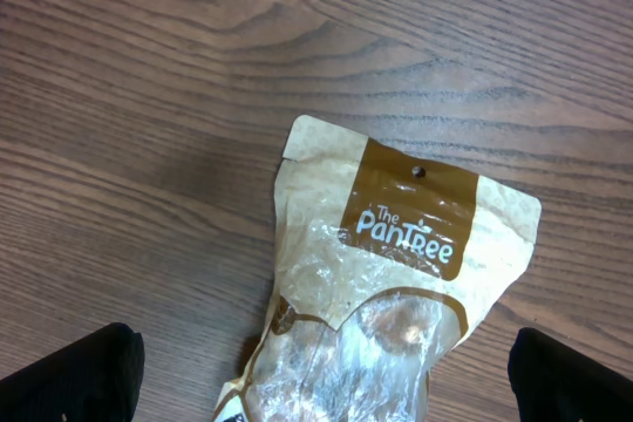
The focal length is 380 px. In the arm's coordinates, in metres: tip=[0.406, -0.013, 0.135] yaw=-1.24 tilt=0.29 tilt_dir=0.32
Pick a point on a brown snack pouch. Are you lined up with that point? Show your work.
Brown snack pouch: at (399, 281)
Spot straight below the gripper: (317, 238)
Error right in the image: about 0.045 m
Error up in the image: about -0.024 m
Image right, in the arm's axes = (cos(yaw), sin(yaw)) = (cos(-1.24), sin(-1.24)) = (0.325, -0.946)
Image up, in the arm's axes = (-sin(yaw), cos(yaw)) = (0.946, 0.325)
Move = error right * image right + error up * image up = 0.045 * (0.325, -0.946) + (-0.024) * (0.946, 0.325) = (-0.008, -0.050) m
Target = tip + move = (0.406, -0.013) + (-0.008, -0.050) = (0.398, -0.063) m
Length of the move = sqrt((-0.008)^2 + (-0.050)^2) = 0.051 m
Lined up (within 0.02 m)? 0.051 >= 0.02, so no
